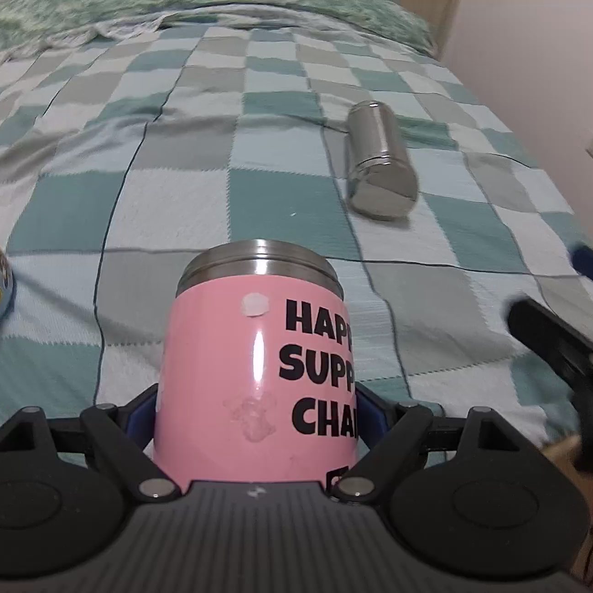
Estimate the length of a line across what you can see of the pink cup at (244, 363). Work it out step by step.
Real size ≈ 6.9 cm
Edge pixels: (161, 366), (353, 361)
Size in the image = √((353 − 161)² + (366 − 361)²) = 192 px
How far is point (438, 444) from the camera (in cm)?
8.5
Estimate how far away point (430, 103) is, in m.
0.465
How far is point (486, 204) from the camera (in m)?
0.327
